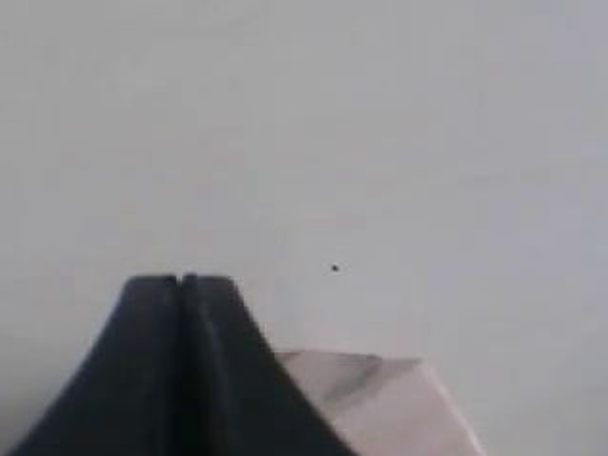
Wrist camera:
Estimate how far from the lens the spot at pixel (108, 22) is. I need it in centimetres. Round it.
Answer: 22 cm
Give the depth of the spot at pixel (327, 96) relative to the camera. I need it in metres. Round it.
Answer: 0.23 m
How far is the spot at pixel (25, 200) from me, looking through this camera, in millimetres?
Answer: 212 mm
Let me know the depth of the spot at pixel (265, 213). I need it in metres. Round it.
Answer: 0.22 m
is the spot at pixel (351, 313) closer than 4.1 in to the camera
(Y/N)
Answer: N
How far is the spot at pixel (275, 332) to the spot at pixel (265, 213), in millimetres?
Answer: 27 mm
